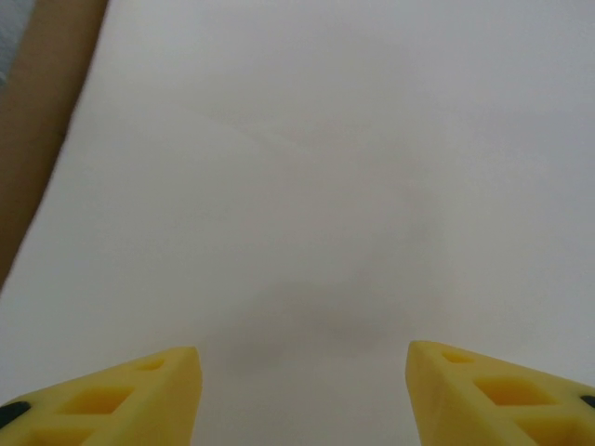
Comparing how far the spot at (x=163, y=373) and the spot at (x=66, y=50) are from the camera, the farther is the spot at (x=66, y=50).
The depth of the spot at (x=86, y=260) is 0.105 m.
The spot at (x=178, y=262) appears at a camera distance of 0.107 m.
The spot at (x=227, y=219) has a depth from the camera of 0.110 m.
